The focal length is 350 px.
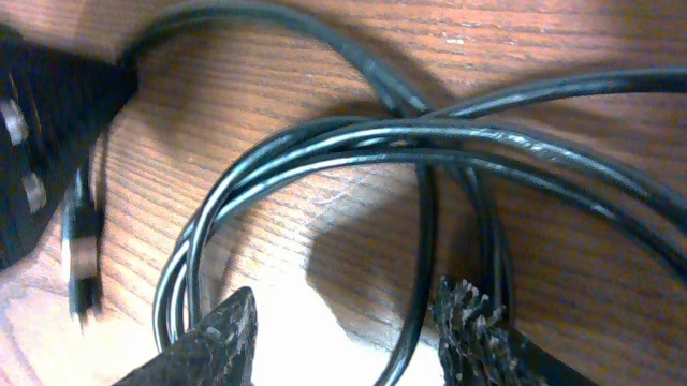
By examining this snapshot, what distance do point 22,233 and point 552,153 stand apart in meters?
0.142

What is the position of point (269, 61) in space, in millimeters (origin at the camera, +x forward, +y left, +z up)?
(118, 24, 44)

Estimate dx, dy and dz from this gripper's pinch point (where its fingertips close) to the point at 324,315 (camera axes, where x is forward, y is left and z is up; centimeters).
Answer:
(1.8, 0.5, -0.6)

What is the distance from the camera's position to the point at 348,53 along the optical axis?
0.104 meters

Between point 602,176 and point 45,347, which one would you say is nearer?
point 602,176

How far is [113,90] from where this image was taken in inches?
5.01

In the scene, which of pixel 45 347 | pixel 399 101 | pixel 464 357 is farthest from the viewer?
pixel 45 347

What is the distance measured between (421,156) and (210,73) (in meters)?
0.086

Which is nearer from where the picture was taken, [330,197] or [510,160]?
[510,160]

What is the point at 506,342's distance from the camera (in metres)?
0.063

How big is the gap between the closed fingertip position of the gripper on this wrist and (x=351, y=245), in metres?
0.023

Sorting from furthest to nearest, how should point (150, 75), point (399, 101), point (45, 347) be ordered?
point (45, 347) → point (150, 75) → point (399, 101)

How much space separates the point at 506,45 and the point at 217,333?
0.095m

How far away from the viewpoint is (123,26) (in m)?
0.147

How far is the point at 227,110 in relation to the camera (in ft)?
0.414

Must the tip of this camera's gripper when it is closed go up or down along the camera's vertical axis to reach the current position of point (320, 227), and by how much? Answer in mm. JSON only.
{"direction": "up", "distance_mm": 23}

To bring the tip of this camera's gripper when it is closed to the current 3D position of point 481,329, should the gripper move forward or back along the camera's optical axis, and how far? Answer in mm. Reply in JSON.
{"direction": "back", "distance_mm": 27}

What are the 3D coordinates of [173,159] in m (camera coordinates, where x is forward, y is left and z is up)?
(0.138, 0.066, 0.013)

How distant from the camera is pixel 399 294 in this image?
103 mm

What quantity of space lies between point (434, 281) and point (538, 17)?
73mm

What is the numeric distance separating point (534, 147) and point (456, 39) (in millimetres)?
35

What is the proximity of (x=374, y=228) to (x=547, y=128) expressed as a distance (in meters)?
0.053

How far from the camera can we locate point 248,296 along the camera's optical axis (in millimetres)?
87

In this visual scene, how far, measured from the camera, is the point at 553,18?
0.276 ft

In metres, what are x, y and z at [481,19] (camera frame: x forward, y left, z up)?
(0.090, -0.037, 0.045)

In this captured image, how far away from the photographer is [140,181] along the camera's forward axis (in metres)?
0.147

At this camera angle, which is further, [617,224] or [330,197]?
[330,197]
